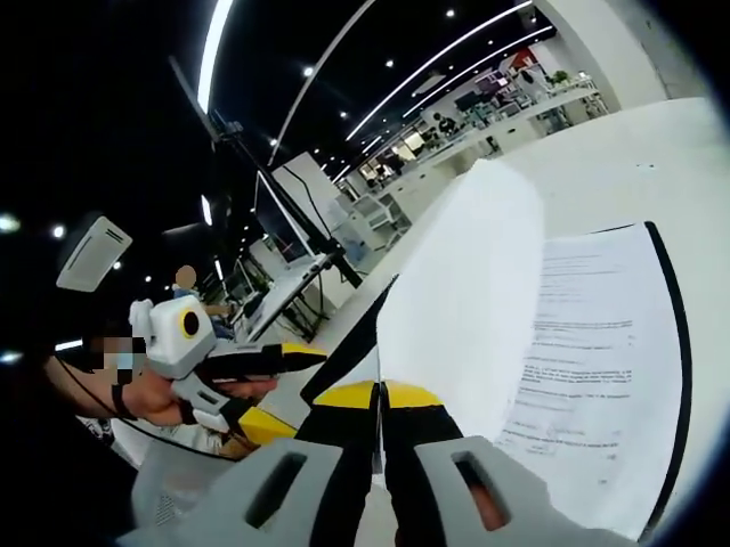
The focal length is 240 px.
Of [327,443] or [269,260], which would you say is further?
[269,260]

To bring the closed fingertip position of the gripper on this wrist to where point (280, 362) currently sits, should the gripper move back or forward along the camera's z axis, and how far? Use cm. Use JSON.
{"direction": "forward", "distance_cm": 10.5}

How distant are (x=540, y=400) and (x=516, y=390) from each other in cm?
2.4

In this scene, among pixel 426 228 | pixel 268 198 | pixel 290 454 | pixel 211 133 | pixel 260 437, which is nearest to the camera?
pixel 290 454

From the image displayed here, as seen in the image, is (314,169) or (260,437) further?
(314,169)

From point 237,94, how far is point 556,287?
360.0cm

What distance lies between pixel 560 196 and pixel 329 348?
0.517 metres

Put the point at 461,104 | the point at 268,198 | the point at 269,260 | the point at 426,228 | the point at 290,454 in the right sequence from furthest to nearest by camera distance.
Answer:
the point at 269,260 → the point at 461,104 → the point at 426,228 → the point at 268,198 → the point at 290,454

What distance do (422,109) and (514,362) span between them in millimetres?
6196

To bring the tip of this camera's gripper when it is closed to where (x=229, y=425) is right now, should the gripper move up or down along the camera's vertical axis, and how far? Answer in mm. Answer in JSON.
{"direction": "down", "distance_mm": 54}

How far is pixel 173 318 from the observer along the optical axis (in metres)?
0.157

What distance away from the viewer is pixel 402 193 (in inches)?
108.79

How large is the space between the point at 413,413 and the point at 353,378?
25.6 centimetres

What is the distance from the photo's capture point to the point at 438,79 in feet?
13.699

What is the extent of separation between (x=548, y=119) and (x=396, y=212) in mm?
3254

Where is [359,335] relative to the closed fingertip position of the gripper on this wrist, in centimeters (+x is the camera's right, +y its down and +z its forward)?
(-2.9, 3.7, 28.8)

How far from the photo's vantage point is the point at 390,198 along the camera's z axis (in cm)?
314.0

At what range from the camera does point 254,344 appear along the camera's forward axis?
239mm

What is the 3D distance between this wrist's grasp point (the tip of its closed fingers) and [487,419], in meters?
0.091

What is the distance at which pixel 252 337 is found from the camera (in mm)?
443

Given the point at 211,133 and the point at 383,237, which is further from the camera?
the point at 383,237

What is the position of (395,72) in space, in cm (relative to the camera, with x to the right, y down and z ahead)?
(40.5, -403.1, 339.8)

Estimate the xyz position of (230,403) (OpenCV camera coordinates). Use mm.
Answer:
(-117, 102, 152)

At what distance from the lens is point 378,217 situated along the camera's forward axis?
3274mm

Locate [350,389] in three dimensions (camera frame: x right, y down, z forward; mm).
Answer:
(-11, 49, 100)

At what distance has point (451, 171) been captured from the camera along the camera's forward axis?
2544 millimetres

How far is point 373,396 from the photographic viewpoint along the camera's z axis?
0.096 metres
